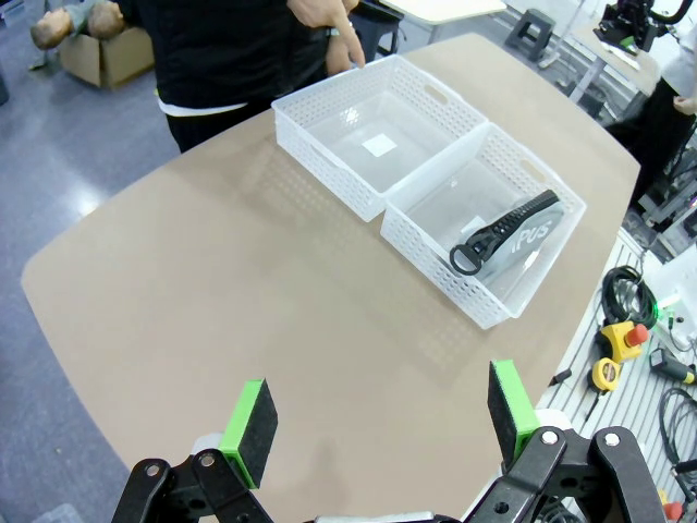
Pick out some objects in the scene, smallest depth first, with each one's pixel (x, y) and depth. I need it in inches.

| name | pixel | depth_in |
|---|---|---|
| yellow tape measure | [604, 374] | 24.2 |
| white plastic basket | [362, 133] | 24.6 |
| white plastic basket | [484, 175] | 25.2 |
| black coiled cable | [625, 296] | 29.3 |
| mannequin head | [106, 21] | 56.7 |
| cardboard box | [110, 63] | 65.1 |
| gray step stool | [536, 45] | 106.2 |

